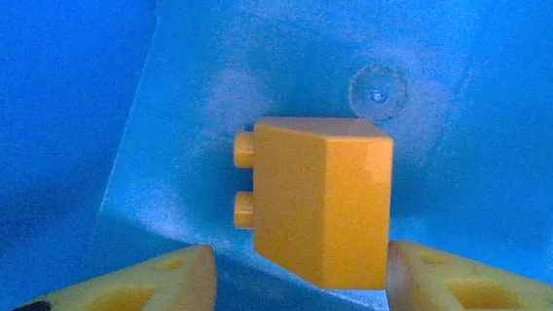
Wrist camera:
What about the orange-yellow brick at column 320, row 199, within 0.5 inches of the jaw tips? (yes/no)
No
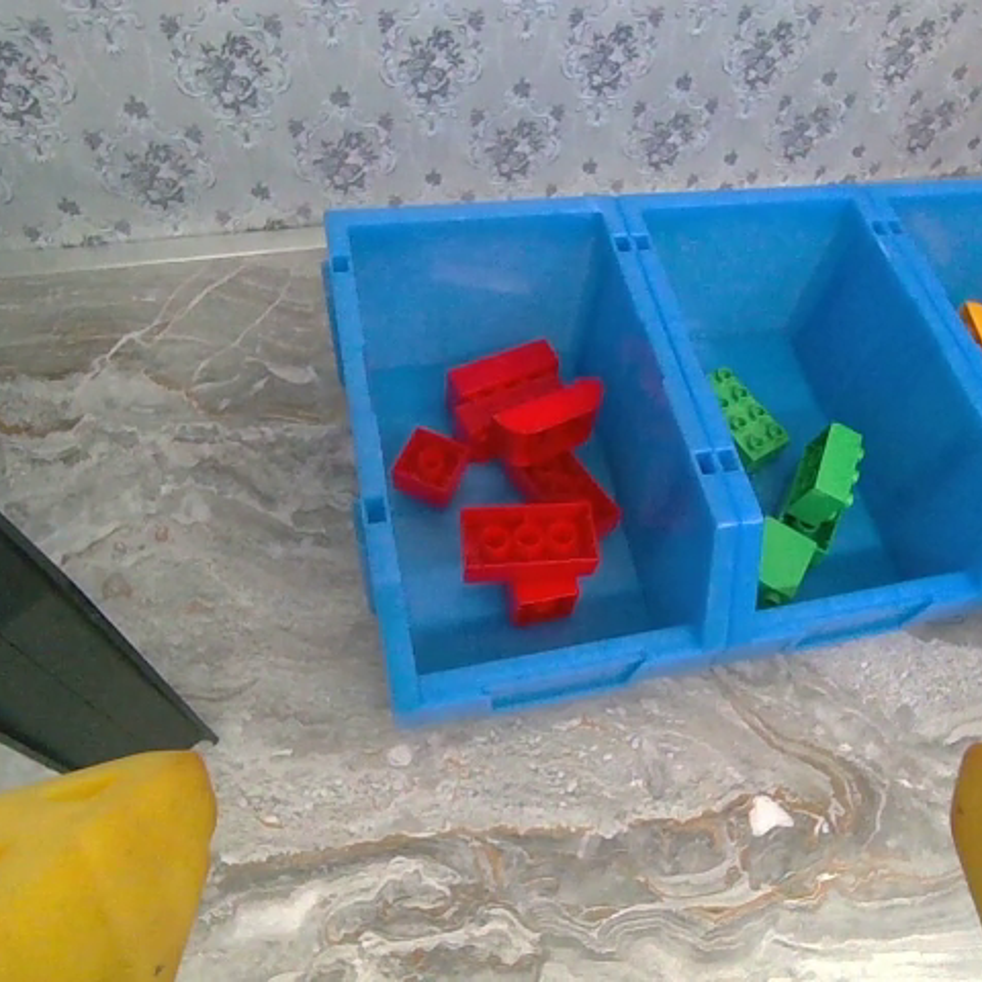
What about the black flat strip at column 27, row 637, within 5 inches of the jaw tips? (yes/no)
No
